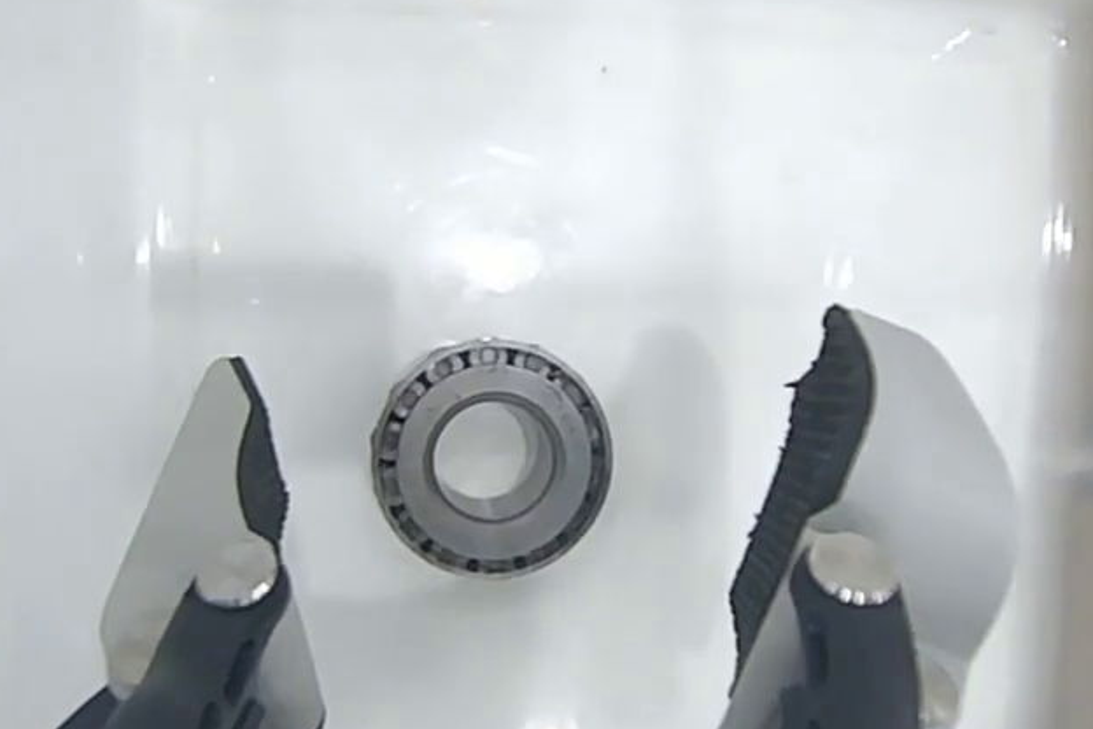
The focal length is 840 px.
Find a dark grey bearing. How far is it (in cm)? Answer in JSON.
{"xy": [528, 514], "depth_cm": 13.6}
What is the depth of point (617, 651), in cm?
15.3
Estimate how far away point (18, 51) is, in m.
0.130
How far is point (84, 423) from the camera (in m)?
0.136
